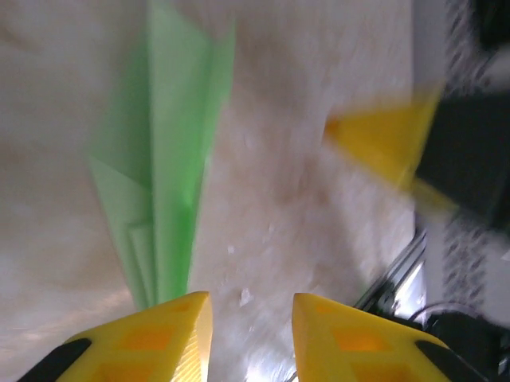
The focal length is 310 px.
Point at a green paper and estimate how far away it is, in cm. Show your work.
Position in the image: (149, 150)
Edges: (125, 277), (182, 17)
Apparent size = √((182 - 125)² + (277 - 17)²) = 266 px
Actual size ≈ 15.1 cm
Depth = focal length · actual size / apparent size = 310 · 15.1 / 266 = 17.6 cm
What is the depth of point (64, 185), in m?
0.14
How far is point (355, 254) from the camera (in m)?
0.39
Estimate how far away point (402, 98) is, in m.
0.50
